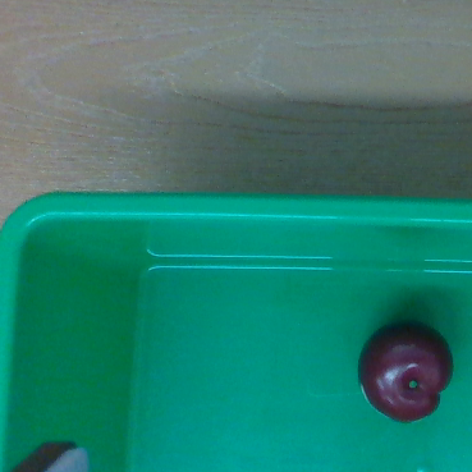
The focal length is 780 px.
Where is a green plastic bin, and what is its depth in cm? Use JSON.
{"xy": [177, 331], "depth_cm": 46.1}
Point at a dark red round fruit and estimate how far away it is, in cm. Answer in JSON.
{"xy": [407, 362], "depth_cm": 41.4}
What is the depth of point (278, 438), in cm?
45.5
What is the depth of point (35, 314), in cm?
35.3
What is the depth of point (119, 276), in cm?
43.9
